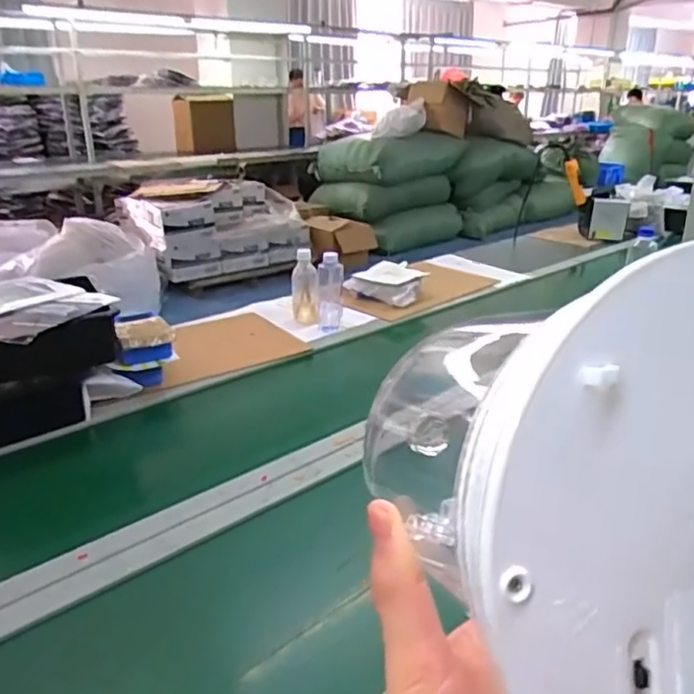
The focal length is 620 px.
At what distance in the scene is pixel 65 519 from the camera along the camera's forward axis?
41.84 inches

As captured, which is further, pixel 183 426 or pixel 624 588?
pixel 183 426

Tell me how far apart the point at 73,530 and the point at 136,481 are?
5.15 inches

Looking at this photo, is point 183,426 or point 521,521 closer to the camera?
point 521,521

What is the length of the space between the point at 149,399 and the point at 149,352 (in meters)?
0.087

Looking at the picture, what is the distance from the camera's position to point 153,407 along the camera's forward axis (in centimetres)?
112.9

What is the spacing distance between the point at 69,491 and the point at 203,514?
38.4cm

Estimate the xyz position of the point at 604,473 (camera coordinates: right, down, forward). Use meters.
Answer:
(0.062, 0.030, 0.149)

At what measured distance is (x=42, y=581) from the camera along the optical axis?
2.230ft

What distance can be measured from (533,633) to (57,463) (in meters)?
1.040

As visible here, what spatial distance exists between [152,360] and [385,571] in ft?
3.202

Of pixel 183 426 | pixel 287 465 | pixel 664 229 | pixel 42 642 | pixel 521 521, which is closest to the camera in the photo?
pixel 521 521

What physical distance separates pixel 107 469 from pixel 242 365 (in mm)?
322

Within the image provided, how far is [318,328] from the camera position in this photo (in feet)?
4.717

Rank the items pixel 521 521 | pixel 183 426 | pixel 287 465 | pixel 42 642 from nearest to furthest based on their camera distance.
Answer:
pixel 521 521 < pixel 42 642 < pixel 287 465 < pixel 183 426

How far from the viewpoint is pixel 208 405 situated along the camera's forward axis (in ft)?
3.983

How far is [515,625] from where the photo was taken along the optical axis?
0.465 feet

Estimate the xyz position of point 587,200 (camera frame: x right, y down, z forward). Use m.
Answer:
(0.914, -0.554, 2.334)

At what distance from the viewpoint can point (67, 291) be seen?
109.3cm

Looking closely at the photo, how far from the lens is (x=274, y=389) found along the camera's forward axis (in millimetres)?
1282

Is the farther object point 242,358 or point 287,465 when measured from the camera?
point 242,358

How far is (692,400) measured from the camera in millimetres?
156

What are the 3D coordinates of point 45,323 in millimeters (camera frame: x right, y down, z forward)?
(-467, -36, 952)
